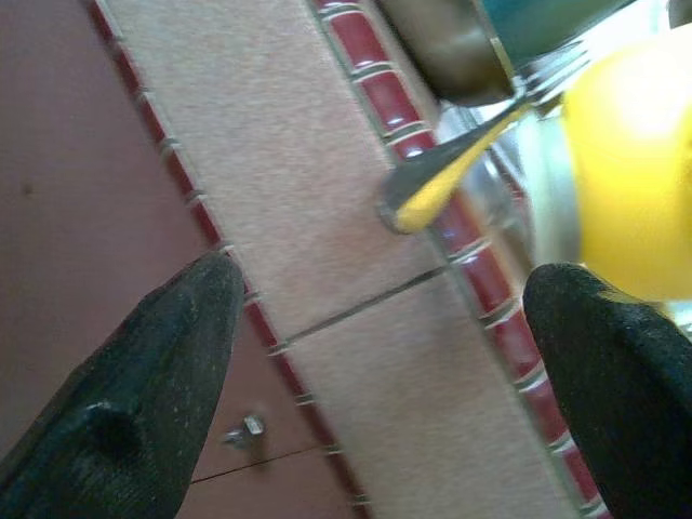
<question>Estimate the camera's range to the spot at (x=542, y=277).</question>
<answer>9.7 cm.</answer>
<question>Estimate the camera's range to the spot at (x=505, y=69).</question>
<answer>16.4 cm.</answer>
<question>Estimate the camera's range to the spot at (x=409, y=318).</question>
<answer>12.9 cm.</answer>
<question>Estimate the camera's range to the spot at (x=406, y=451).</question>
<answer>13.9 cm.</answer>
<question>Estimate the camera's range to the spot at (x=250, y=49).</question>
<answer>13.2 cm.</answer>
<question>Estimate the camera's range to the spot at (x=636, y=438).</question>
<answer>6.5 cm.</answer>
